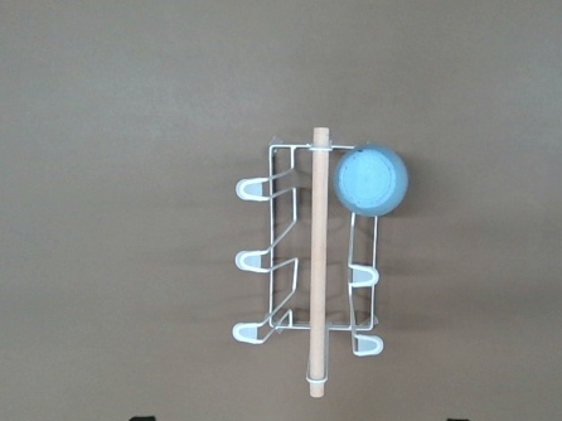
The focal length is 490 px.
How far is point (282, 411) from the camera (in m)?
0.669
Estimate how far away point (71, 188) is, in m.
0.605
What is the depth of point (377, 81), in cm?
57.1
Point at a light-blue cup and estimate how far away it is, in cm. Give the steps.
Pixel: (371, 179)
Endpoints: (334, 180), (407, 180)
Span in the image = 407 - 334 = 73 px
Actual span ~ 7.0 cm
Depth = focal length * actual span / span in the image = 490 * 7.0 / 73 = 47.0 cm
